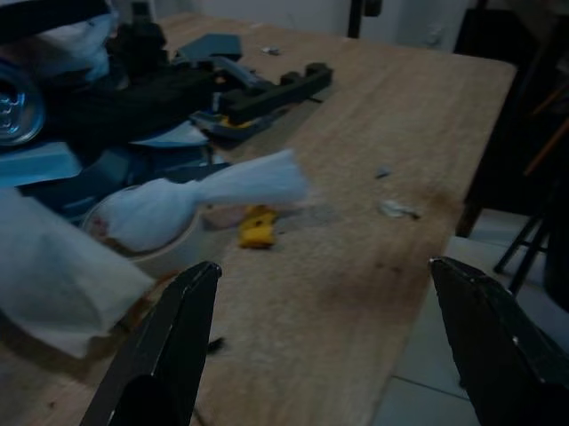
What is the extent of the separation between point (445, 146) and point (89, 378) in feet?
1.16

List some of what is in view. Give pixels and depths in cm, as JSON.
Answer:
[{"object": "tissue", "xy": [213, 191], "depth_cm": 26.2}, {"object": "yellow scrap", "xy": [259, 227], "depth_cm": 26.8}]

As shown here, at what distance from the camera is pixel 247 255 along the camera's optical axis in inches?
10.23

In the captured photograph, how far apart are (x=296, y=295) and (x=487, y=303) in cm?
16.1

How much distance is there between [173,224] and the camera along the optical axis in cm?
25.0

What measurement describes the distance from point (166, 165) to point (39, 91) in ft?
0.35

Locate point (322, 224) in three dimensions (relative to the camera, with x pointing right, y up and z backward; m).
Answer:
(0.026, -0.008, -0.282)

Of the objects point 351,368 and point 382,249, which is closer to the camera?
point 351,368

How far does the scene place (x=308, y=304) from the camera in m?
0.23

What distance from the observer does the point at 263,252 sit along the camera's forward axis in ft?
0.86

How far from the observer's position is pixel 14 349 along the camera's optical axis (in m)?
0.21

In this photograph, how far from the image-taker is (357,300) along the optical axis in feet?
0.76

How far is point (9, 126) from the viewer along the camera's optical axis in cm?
24.2

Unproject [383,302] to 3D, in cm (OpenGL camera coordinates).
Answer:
(6.0, -5.5, -23.0)

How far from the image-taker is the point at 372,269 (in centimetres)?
25.0

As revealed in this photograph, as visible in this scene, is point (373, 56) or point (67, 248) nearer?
point (67, 248)

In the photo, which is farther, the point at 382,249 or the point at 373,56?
the point at 373,56

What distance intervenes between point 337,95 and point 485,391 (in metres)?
0.42
